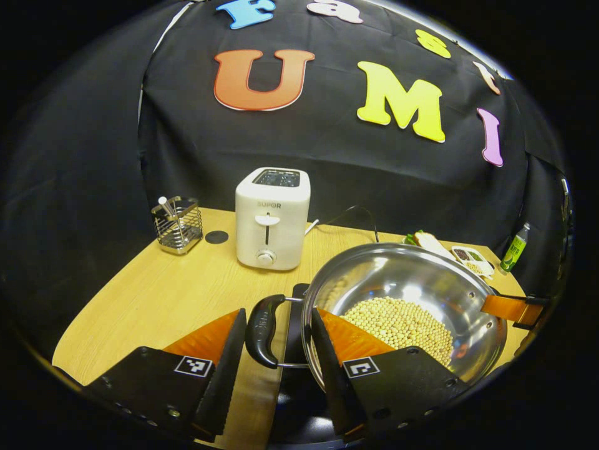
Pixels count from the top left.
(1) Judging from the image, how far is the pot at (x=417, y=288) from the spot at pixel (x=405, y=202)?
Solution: approx 45.8 centimetres
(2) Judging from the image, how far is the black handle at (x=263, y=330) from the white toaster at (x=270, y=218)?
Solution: approx 19.8 centimetres
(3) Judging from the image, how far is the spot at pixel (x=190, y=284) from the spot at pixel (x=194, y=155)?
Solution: approx 45.3 centimetres
